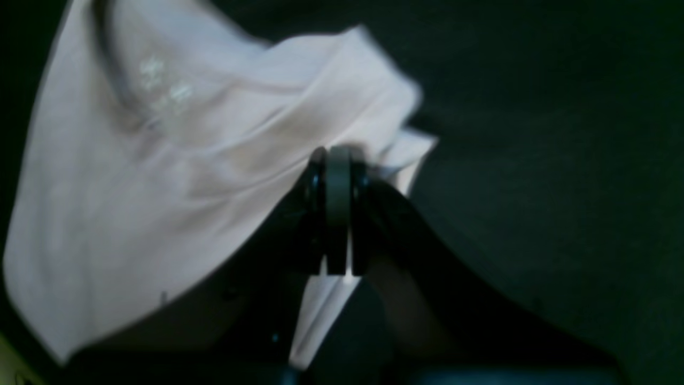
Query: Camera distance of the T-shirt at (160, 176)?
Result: 164 millimetres
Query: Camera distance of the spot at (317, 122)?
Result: 133 millimetres
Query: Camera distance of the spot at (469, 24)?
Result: 131 millimetres
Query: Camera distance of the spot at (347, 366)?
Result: 159 millimetres
